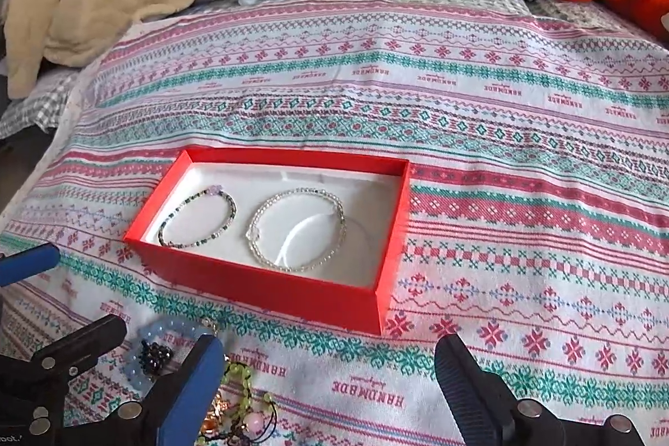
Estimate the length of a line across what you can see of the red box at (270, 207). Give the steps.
True size: about 10.7 cm
Opposite edges: (250, 304), (283, 149)
Apparent size = sqrt((283 - 250)^2 + (304 - 149)^2) = 158 px
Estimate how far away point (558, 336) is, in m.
0.168
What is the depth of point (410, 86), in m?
0.317
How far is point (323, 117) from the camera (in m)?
0.297
